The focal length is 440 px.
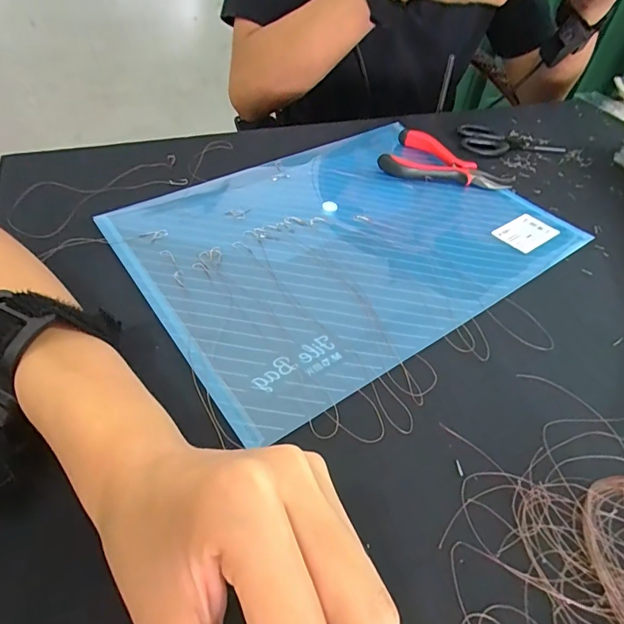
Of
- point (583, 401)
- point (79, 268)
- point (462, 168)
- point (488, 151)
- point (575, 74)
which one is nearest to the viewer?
point (583, 401)

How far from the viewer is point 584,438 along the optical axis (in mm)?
239

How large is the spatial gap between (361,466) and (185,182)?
283mm

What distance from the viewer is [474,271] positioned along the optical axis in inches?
13.10

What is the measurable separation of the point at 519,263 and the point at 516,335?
0.246 feet

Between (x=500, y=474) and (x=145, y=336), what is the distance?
0.708 ft

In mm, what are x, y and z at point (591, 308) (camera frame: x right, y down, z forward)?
(198, -2, 312)

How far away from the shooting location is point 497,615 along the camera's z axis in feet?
0.602

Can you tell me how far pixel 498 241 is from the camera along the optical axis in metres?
0.356

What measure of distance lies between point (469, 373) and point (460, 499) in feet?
0.251

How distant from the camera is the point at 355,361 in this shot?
0.883ft

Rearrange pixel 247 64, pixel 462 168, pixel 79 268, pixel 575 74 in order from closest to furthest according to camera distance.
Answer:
pixel 79 268, pixel 462 168, pixel 247 64, pixel 575 74

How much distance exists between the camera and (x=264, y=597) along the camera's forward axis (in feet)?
0.350

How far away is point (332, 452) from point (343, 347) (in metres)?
0.071

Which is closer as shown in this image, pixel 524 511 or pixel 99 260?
pixel 524 511

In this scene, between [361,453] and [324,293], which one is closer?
[361,453]

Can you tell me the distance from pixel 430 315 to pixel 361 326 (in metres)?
0.049

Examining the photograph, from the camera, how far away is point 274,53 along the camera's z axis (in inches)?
19.88

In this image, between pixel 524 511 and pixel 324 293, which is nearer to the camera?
pixel 524 511

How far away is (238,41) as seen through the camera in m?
0.562

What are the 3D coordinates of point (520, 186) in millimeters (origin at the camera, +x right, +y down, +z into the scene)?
(196, -118, 414)

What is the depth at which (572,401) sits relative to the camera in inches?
10.14

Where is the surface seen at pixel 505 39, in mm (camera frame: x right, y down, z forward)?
(319, -448, 723)
